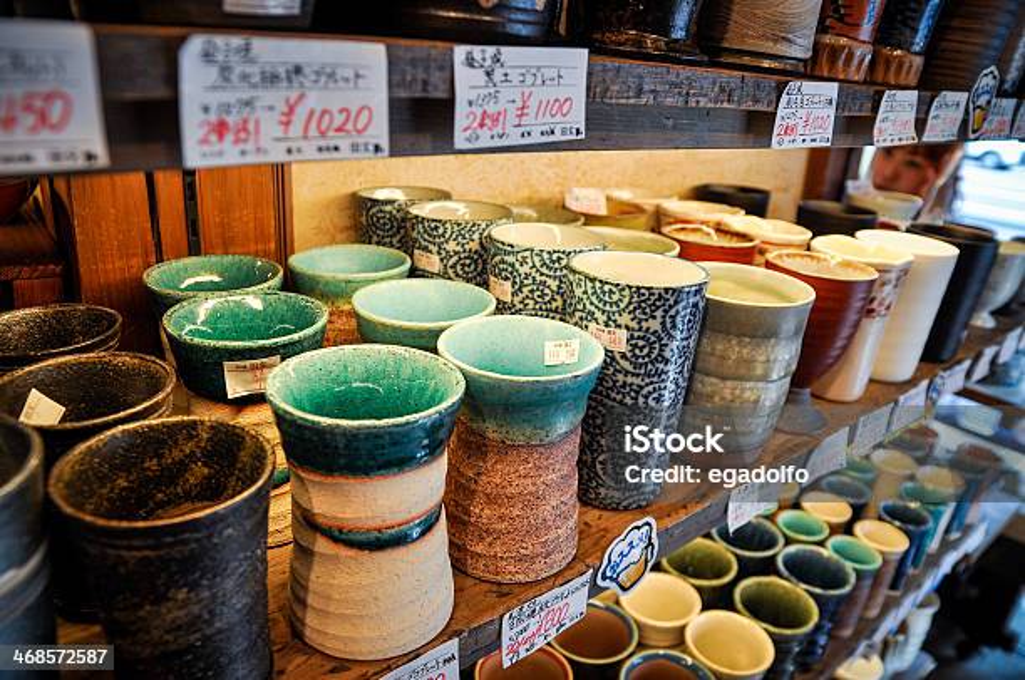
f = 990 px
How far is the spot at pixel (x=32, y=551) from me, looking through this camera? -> It's 0.37 metres away.
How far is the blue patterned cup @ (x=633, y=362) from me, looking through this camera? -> It's 0.55 metres away.
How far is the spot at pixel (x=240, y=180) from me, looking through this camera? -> It's 0.65 metres away.
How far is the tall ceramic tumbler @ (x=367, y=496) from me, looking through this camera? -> It's 0.43 metres away.
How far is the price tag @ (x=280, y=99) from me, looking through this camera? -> It's 0.37 metres away.
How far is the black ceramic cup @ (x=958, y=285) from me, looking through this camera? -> It's 0.82 metres away.
